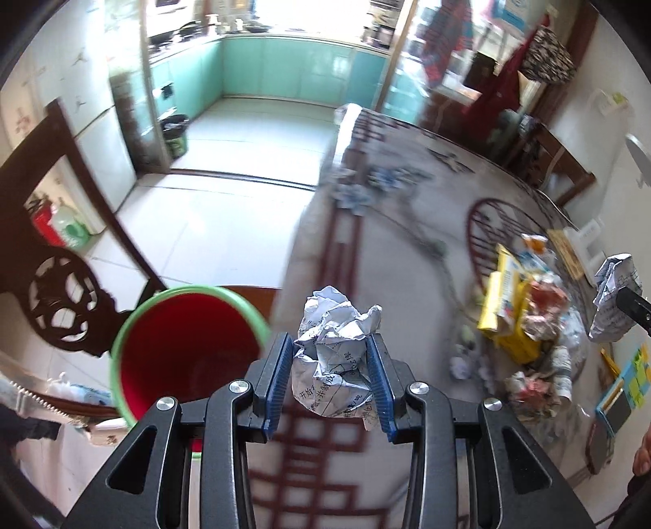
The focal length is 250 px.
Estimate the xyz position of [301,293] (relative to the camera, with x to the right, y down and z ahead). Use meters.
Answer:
(-0.027, 0.021, 0.268)

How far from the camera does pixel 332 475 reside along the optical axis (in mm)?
176

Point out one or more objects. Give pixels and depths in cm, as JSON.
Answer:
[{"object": "crumpled printed paper ball", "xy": [335, 358], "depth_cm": 11.5}]

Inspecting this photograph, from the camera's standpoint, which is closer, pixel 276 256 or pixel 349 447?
pixel 349 447

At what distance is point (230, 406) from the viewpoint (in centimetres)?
6.6

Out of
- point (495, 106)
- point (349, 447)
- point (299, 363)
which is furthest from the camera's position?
point (495, 106)

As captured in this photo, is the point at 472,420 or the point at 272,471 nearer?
the point at 472,420

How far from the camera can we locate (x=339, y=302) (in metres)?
0.142

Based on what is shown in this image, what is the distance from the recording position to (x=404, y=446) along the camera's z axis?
19.8 centimetres

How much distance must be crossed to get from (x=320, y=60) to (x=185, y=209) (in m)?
1.866

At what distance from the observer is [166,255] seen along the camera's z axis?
1068 millimetres

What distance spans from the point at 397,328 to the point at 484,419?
21.1cm

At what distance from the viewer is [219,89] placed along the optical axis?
76.45 inches

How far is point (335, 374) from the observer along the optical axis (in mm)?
109

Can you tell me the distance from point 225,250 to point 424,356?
1.091 m

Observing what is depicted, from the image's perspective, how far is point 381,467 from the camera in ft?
0.605

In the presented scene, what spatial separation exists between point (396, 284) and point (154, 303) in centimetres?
34.5

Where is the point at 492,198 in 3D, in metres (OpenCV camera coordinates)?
(0.376, -0.171, 0.460)
